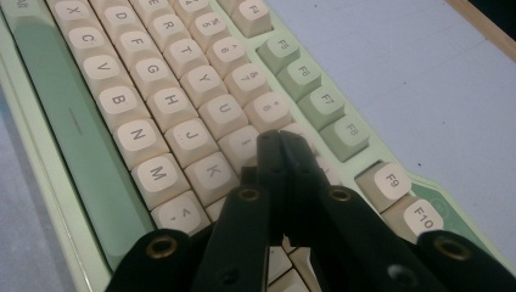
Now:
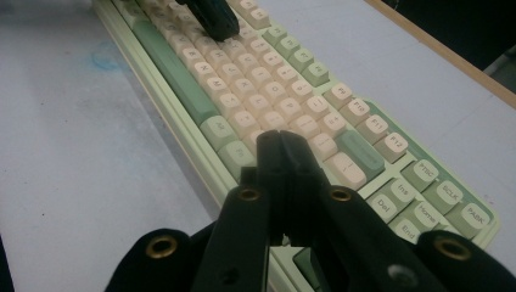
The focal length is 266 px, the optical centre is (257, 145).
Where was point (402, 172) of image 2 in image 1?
out of view
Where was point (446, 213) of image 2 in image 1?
out of view
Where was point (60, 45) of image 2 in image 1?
out of view
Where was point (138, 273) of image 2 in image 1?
on the gripper
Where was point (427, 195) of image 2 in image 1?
out of view
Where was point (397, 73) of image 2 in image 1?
[458, 97]
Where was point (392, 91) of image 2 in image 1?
[451, 132]
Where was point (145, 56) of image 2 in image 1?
[30, 103]
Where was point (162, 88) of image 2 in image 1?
[52, 180]
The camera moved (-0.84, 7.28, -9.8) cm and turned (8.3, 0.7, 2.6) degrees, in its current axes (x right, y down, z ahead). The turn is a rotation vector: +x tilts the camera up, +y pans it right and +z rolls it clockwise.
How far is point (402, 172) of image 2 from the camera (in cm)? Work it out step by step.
Same point in image 1: out of view, so can't triangulate
Depth: about 18.6 cm
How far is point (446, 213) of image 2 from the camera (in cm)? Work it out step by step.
Same point in image 1: out of view, so can't triangulate
Depth: about 17.1 cm
